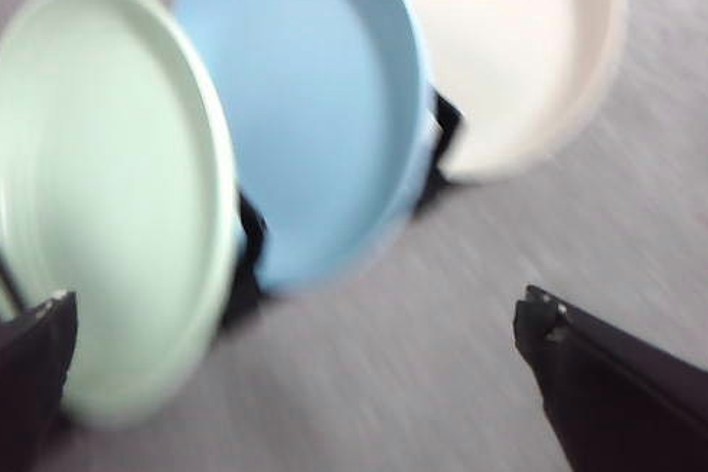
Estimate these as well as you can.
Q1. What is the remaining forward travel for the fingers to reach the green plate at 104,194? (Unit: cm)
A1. 21.8 centimetres.

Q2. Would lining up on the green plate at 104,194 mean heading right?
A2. No.

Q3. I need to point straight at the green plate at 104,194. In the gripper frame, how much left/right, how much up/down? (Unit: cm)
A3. Left by 10.7 centimetres, down by 6.2 centimetres.

